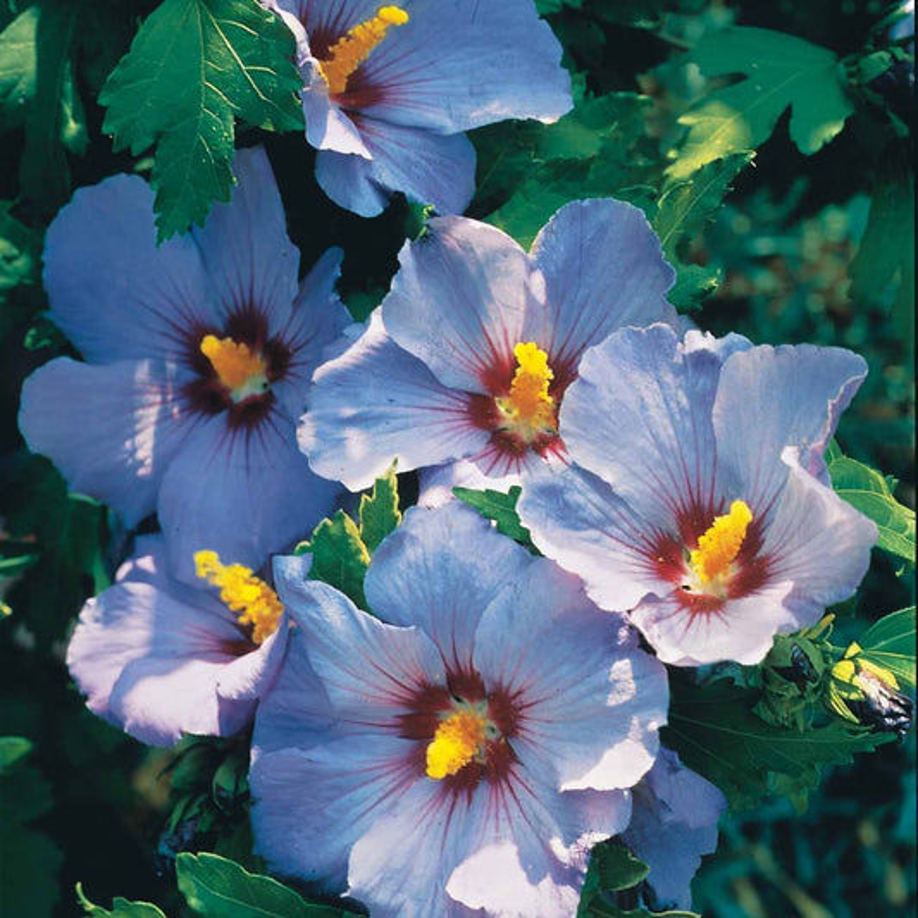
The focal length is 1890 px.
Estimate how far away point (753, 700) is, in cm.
42.3
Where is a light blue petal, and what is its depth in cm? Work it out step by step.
Location: (572, 681)
Opposite edges: (508, 579), (636, 782)
Size in pixels = √((636 − 508)² + (782 − 579)²) = 240 px
Actual size ≈ 5.1 cm
Depth = focal length × actual size ÷ size in pixels = 1890 × 5.1 ÷ 240 = 40.2 cm
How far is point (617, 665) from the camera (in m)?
0.399
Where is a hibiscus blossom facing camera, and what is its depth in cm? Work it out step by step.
Location: (185, 367)
Opposite edges: (143, 181), (216, 550)
Size in pixels = √((216 − 143)² + (550 − 181)²) = 376 px
Actual size ≈ 9.4 cm
Depth = focal length × actual size ÷ size in pixels = 1890 × 9.4 ÷ 376 = 47.2 cm
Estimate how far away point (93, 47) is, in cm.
47.0
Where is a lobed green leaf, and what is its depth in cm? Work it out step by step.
Location: (753, 743)
Opposite edges: (665, 727), (891, 739)
Size in pixels = √((891 − 665)² + (739 − 727)²) = 226 px
Actual size ≈ 5.1 cm
Depth = focal length × actual size ÷ size in pixels = 1890 × 5.1 ÷ 226 = 42.7 cm
